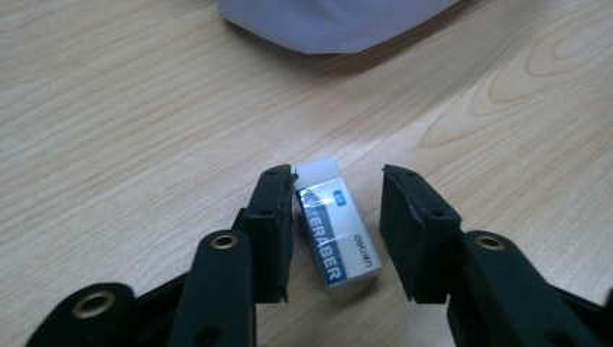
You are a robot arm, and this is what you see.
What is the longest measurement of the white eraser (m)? 0.037
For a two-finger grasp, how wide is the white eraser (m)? 0.014
